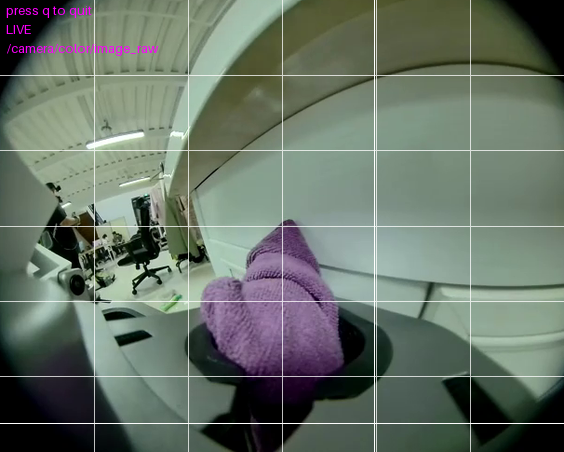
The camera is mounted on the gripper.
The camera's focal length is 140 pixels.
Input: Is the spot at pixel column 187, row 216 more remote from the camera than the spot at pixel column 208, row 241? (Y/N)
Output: Y
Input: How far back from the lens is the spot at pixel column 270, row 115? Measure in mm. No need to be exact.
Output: 61
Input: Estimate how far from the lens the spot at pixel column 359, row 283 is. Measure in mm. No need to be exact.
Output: 69
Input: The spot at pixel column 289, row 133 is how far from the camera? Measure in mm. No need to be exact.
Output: 69
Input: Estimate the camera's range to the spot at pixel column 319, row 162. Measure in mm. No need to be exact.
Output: 64
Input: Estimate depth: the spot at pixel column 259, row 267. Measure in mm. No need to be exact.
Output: 74
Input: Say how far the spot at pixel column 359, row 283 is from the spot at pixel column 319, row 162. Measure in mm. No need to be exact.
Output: 68
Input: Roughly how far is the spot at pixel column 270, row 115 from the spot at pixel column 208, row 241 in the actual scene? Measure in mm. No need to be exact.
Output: 236
